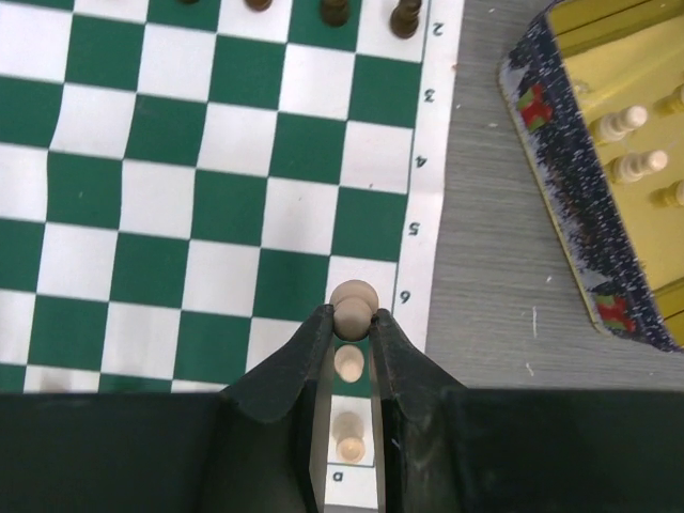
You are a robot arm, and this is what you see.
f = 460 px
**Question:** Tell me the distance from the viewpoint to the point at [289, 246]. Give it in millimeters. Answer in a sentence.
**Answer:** That's 246 mm.

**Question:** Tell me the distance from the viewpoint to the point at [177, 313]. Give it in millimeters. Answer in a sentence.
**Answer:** That's 244 mm.

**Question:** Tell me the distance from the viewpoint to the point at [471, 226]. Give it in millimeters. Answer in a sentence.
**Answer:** That's 251 mm.

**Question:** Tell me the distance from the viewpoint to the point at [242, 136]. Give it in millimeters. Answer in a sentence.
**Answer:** That's 246 mm.

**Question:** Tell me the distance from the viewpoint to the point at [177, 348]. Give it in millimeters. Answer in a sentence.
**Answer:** That's 243 mm.

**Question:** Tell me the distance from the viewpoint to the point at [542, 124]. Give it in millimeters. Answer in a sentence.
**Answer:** That's 226 mm.

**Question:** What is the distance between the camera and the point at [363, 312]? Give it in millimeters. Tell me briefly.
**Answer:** 134 mm or so.

